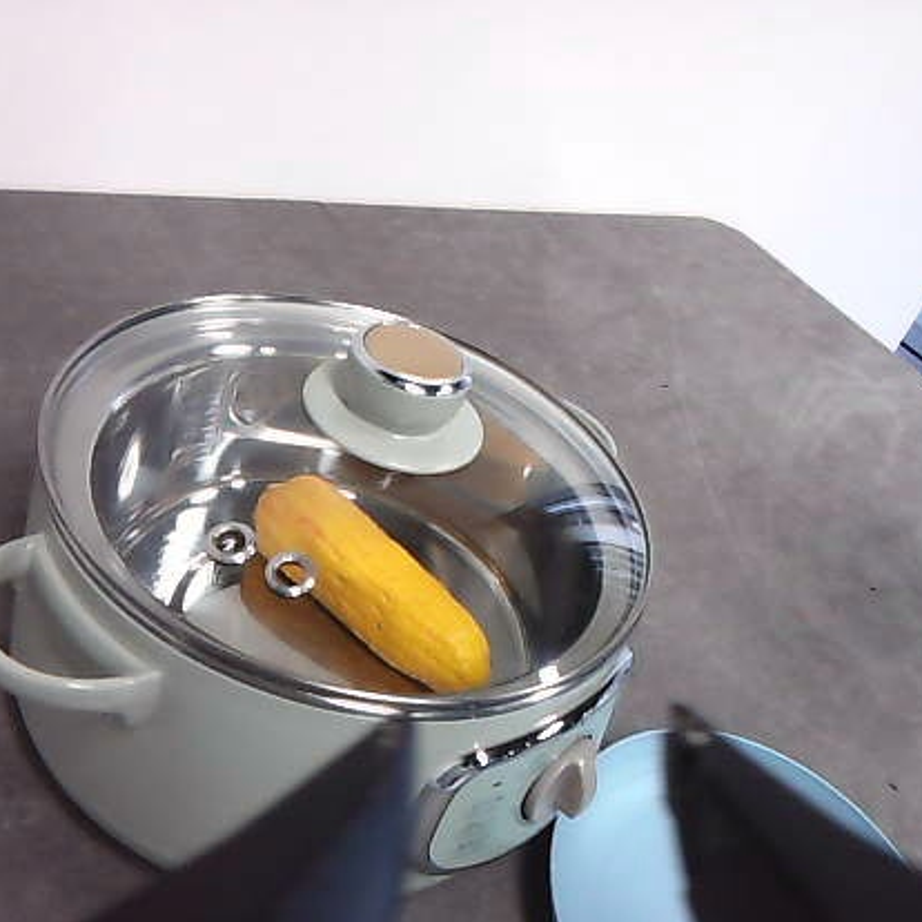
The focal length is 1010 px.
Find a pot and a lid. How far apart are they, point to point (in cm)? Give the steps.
Pot: at (185, 689), depth ≈ 31.7 cm
Lid: at (201, 401), depth ≈ 44.0 cm
Gap in the image plane ≈ 11.2 cm
Depth gap = 44.0 - 31.7 = 12.3 cm
Straight-line distance = √(gap in the image plane² + depth gap²) = √(11.2² + 12.3²) = 16.6 cm
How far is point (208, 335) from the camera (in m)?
0.439
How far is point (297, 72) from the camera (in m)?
0.783
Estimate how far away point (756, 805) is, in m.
0.101
